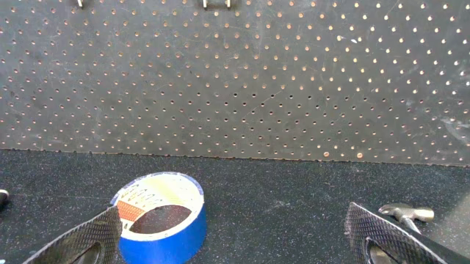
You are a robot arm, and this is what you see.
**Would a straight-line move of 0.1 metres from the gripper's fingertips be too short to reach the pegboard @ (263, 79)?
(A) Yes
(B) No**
(A) Yes

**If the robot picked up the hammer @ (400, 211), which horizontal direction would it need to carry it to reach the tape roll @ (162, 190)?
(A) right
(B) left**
(B) left

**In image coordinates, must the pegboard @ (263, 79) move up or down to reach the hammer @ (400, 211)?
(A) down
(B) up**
(A) down

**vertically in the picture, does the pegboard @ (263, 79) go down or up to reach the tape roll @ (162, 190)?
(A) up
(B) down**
(B) down

